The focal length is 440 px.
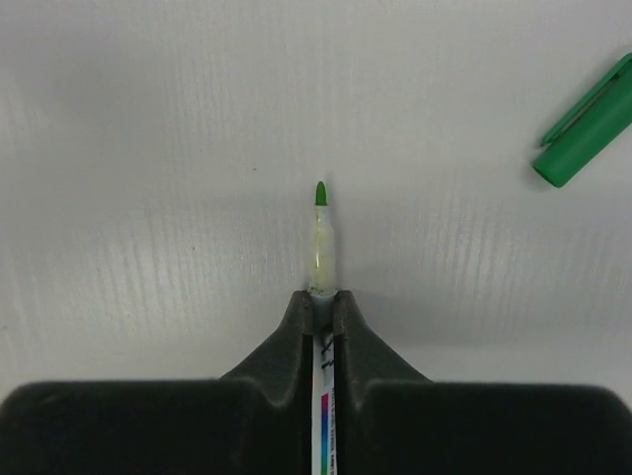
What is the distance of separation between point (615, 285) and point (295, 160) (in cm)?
11.3

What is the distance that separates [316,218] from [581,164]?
0.08 metres

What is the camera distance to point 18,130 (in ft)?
0.45

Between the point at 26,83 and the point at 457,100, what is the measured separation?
0.420 ft

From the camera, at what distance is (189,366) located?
162 mm

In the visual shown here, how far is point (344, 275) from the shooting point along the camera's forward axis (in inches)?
5.76

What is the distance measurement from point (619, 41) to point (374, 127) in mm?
71

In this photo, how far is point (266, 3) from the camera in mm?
123

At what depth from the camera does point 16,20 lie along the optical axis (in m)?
0.13

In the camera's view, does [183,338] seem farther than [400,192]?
Yes

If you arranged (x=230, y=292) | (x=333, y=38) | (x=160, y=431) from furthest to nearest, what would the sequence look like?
(x=230, y=292)
(x=333, y=38)
(x=160, y=431)

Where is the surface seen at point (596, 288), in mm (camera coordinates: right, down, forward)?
(94, 17, 142)

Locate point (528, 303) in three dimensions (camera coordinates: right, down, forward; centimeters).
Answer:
(7.2, 2.2, 14.5)

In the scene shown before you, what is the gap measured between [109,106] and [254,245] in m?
0.06

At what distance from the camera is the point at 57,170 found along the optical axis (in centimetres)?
14.2

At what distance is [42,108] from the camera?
13.6cm

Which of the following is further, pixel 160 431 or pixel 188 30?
pixel 188 30

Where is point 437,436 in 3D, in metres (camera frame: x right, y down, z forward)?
(0.009, 0.015, 0.031)

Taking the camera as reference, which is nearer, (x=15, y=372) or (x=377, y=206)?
(x=377, y=206)

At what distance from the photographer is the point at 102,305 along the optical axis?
0.16 metres

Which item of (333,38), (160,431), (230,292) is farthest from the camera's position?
(230,292)

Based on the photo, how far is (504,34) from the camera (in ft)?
0.40

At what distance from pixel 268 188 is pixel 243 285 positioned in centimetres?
3.5
